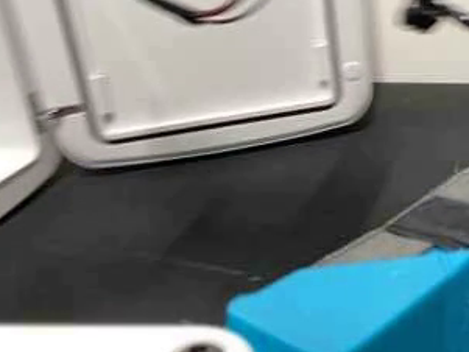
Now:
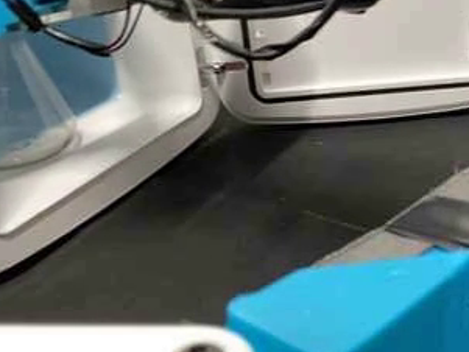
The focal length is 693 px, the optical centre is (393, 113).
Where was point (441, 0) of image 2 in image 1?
[283, 29]
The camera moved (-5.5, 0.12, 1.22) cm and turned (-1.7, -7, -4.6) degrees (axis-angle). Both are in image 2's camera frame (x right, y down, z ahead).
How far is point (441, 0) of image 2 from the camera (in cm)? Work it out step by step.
In image 1: (283, 29)
Lens distortion: small
Corrected for the turn = (283, 29) rotated by (1.7, 7, 4.6) degrees = (376, 4)
Shift in x = 376 - 441 = -65 px
Pixels from centre = 376 - 393 = -17 px
Depth = (focal length · move right - pixels from centre · move ahead) / shift = (693 · (-5.5) - (-17) · 1.22) / (-65) = (-3811.5 - (-20.74)) / (-65) = -3790.76 / (-65) = 58.3 cm
